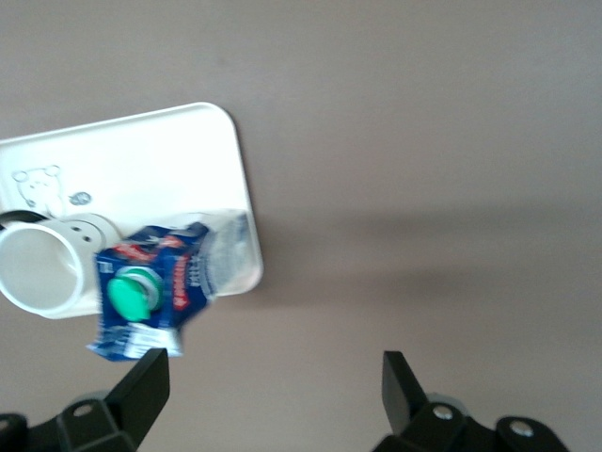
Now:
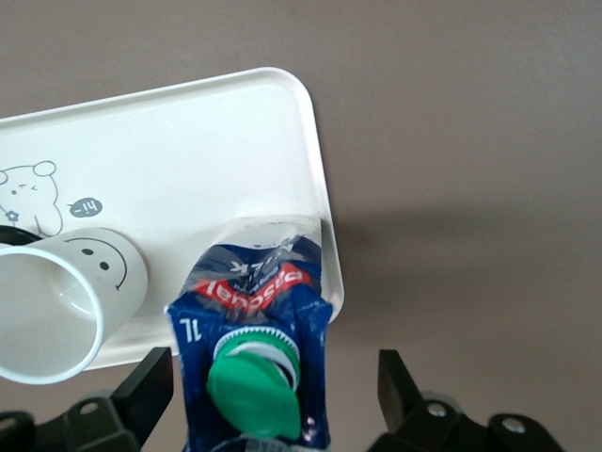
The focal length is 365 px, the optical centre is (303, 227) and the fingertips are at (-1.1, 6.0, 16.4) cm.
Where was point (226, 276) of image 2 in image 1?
[139, 243]
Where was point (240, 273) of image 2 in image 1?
[151, 242]
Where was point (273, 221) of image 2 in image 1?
[194, 212]
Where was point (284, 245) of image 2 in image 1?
[184, 226]
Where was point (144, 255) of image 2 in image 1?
[120, 233]
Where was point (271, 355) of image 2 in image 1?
[139, 279]
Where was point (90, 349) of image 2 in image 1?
[73, 293]
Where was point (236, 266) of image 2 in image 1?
[151, 238]
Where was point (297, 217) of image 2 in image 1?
[220, 209]
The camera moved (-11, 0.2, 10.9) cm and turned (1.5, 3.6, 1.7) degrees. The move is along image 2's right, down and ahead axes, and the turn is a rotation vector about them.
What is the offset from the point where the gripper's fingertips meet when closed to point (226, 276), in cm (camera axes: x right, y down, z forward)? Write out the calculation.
Same point in image 1: (139, 243)
Lens distortion: small
With the camera's turn undone = (139, 243) rotated by (-1.5, -3.6, -1.7) degrees = (111, 259)
Parallax in x = 111 - 226 = -115 px
Pixels from centre = 111 - 303 = -192 px
Depth = (focal length · move right - pixels from centre · move ahead) / parallax = (365 · (-11) - (-192) · 10.9) / (-115) = (-4015 - (-2092.8)) / (-115) = -1922.2 / (-115) = 16.7 cm
Right of the camera = (x - centre x) · depth / focal length = (226 - 303) · 16.7 / 365 = -3.5 cm
Down from the camera = (y - centre y) · depth / focal length = (276 - 227) · 16.7 / 365 = 2.2 cm
From the fingertips = (right, down, depth) - fingertips = (-3.5, 2.2, 16.7) - (-1.1, 6.0, 16.4) = (-2.4, -3.8, 0.3) cm
Between the fingers? no
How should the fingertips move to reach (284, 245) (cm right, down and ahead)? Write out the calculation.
Same point in image 1: (184, 226)
Lens distortion: small
With the camera's turn undone = (184, 226) rotated by (-1.5, -3.6, -1.7) degrees = (158, 240)
Parallax in x = 158 - 284 = -126 px
Pixels from centre = 158 - 303 = -145 px
Depth = (focal length · move right - pixels from centre · move ahead) / parallax = (365 · (-11) - (-145) · 10.9) / (-126) = (-4015 - (-1580.5)) / (-126) = -2434.5 / (-126) = 19.3 cm
Right of the camera = (x - centre x) · depth / focal length = (284 - 303) · 19.3 / 365 = -1.0 cm
Down from the camera = (y - centre y) · depth / focal length = (245 - 227) · 19.3 / 365 = 1.0 cm
From the fingertips = (right, down, depth) - fingertips = (-1.0, 1.0, 19.3) - (-1.1, 6.0, 16.4) = (0.1, -5.0, 2.9) cm
Between the fingers? no
